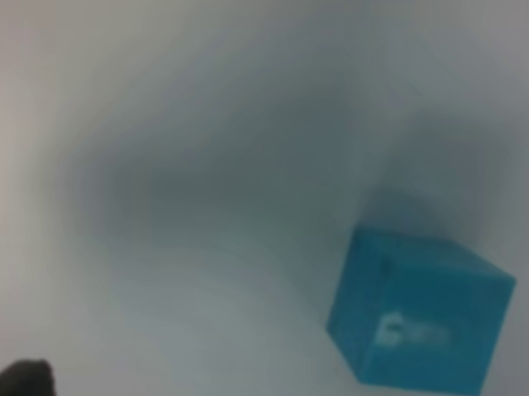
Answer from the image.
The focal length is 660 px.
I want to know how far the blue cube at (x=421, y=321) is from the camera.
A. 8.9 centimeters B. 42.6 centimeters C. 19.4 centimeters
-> C.
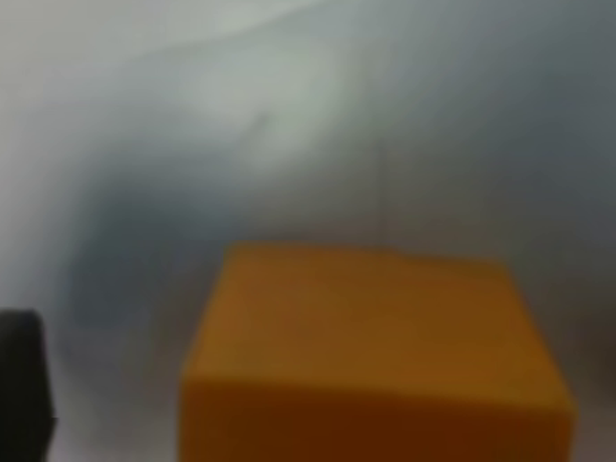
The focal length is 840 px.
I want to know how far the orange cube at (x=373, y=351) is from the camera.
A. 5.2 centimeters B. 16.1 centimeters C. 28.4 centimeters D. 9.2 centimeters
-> D.
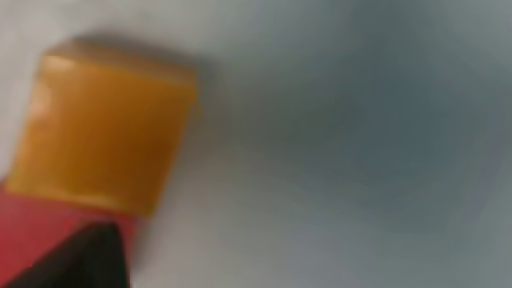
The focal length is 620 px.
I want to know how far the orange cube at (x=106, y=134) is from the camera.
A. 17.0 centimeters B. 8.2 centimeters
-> A.
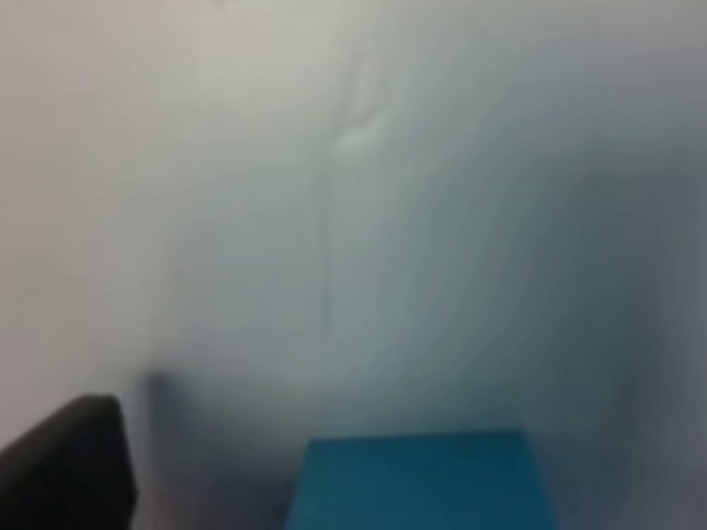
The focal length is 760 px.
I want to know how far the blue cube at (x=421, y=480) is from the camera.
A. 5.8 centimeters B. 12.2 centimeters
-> B.
